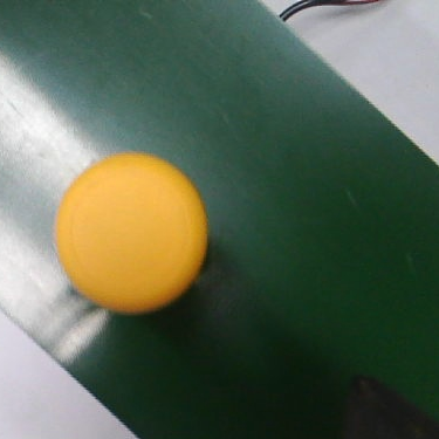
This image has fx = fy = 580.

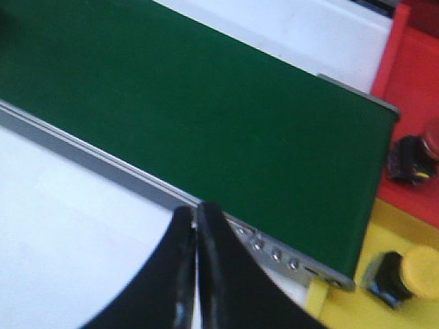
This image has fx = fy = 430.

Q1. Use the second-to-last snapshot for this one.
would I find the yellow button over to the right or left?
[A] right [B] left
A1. B

